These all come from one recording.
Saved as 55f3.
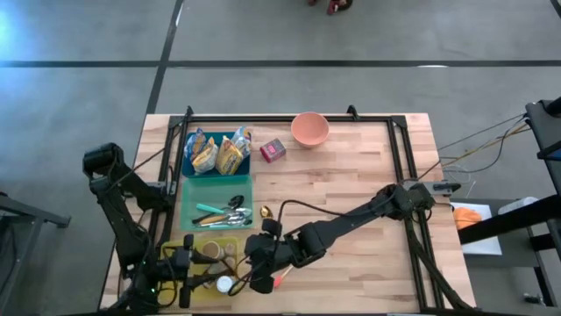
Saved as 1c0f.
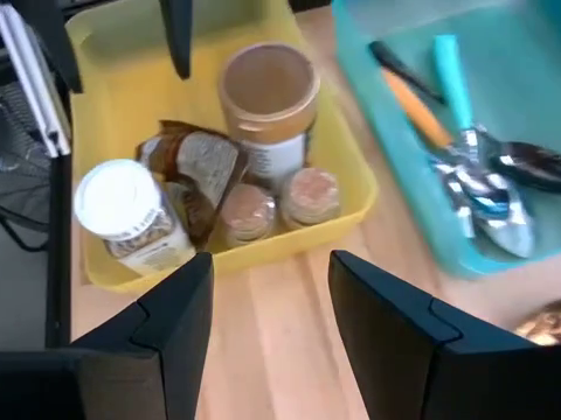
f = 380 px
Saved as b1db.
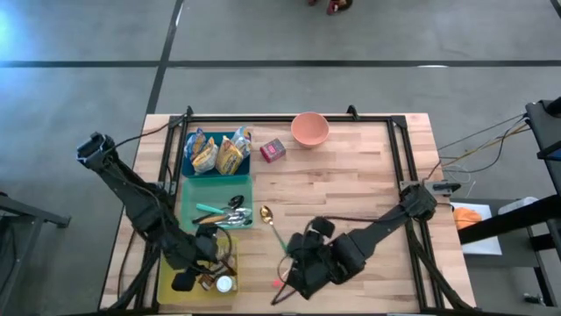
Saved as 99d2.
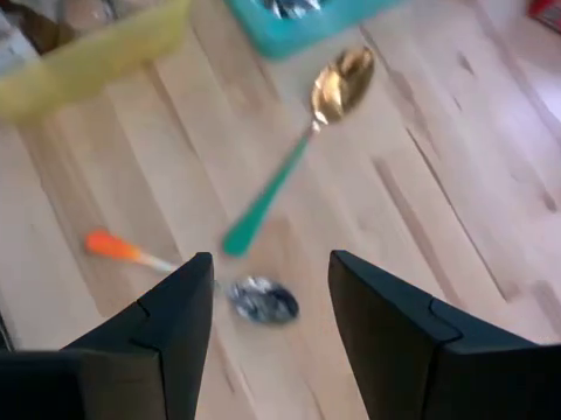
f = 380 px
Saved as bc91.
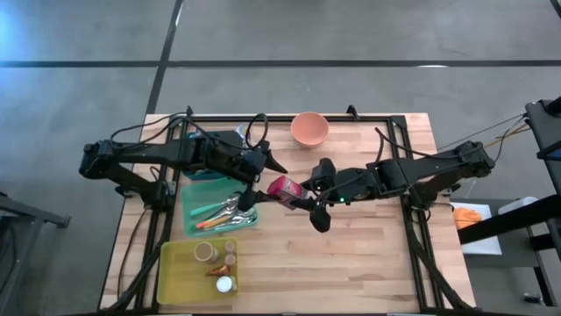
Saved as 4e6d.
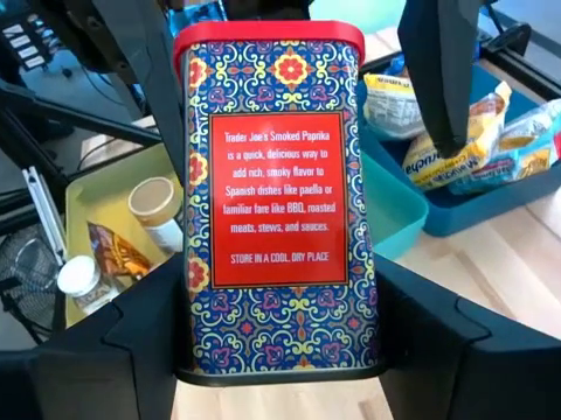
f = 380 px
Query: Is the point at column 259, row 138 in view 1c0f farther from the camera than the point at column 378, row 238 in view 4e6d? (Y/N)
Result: N
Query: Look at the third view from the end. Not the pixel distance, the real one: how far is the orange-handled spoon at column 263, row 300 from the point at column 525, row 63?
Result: 328 millimetres
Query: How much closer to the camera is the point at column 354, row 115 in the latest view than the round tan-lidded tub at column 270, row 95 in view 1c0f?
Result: 135 millimetres
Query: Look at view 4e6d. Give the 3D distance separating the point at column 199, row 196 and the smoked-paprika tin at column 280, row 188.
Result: 17 millimetres
